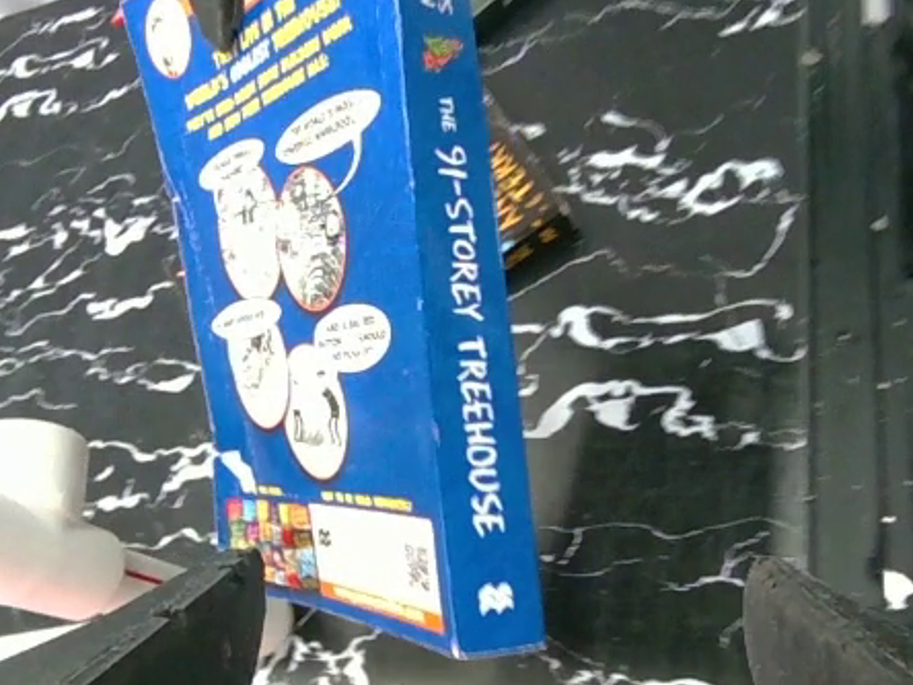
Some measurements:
Distance from the fingertips to the blue book at (321,128): 5.5 in.
